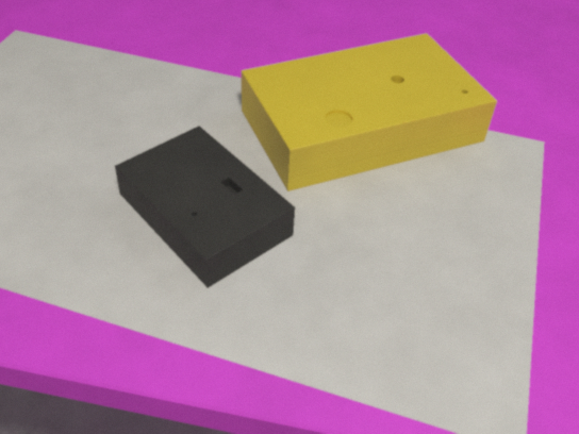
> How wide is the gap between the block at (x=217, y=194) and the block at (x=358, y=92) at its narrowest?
1.1 inches.
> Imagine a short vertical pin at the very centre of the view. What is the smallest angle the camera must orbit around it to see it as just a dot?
44 degrees.
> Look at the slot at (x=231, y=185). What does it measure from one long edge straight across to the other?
0.3 inches.
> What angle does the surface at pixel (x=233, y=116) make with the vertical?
90 degrees.
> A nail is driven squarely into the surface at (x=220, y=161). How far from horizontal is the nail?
90 degrees.
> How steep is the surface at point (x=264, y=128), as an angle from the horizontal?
90 degrees.
